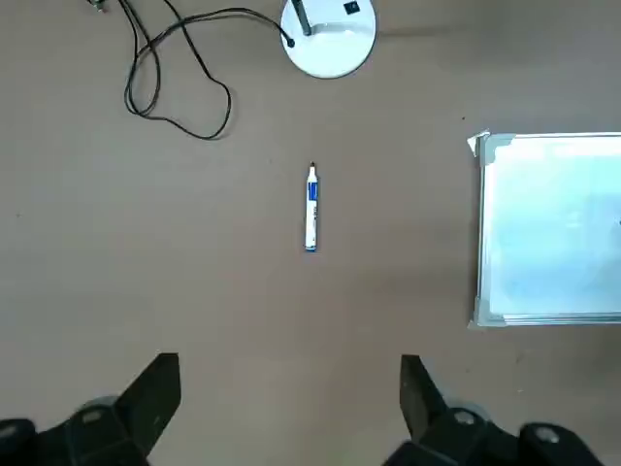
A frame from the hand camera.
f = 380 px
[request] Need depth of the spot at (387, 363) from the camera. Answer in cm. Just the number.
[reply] 61.4
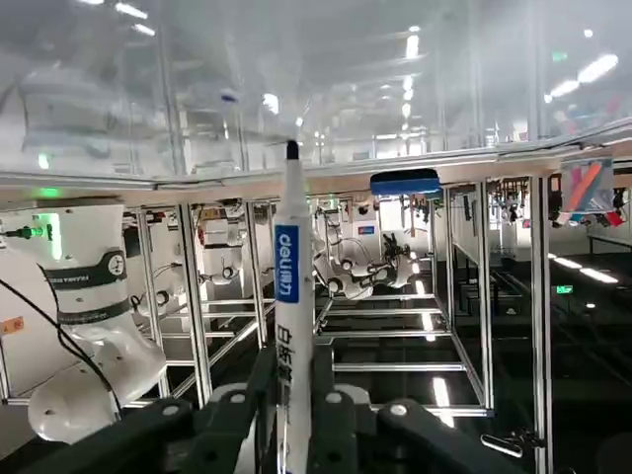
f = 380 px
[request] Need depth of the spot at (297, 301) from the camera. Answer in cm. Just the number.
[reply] 12.9
